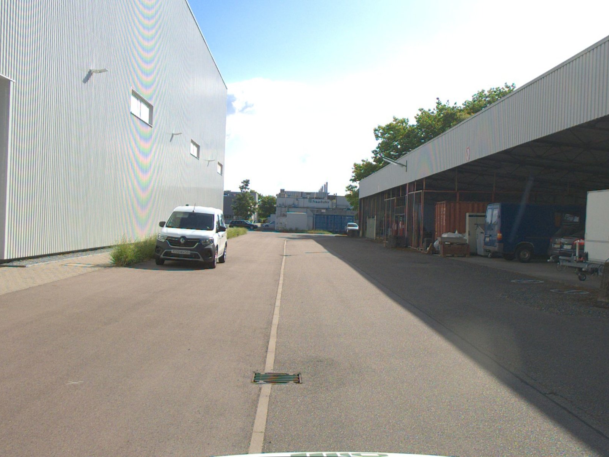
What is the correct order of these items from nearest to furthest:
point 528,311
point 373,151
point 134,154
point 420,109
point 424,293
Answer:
point 528,311, point 424,293, point 134,154, point 373,151, point 420,109

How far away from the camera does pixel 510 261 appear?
24.8m

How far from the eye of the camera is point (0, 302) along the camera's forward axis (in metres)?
9.73

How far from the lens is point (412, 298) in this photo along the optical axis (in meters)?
12.5

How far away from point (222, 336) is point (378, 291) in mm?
6106

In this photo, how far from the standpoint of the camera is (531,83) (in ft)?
61.8

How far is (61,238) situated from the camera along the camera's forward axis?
19.0 metres

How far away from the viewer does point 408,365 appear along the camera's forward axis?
6.68 metres

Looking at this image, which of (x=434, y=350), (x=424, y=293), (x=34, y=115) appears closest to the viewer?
(x=434, y=350)

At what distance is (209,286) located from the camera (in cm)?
1397

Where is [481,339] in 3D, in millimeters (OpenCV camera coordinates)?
(2348, 1398, 8146)

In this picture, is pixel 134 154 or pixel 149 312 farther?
pixel 134 154

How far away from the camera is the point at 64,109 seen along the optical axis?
1882 cm

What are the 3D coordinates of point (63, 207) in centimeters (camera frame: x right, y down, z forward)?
(-744, -63, 1899)

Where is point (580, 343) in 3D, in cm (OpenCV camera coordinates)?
(349, 139, 777)

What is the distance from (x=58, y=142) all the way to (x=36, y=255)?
11.3ft

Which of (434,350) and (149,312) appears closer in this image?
(434,350)

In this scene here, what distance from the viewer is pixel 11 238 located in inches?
612

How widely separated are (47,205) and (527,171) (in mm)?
31467

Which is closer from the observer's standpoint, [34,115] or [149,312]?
[149,312]

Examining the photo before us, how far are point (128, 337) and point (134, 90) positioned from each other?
2106 centimetres

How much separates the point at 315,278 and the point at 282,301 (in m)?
4.55

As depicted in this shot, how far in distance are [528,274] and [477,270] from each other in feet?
7.49
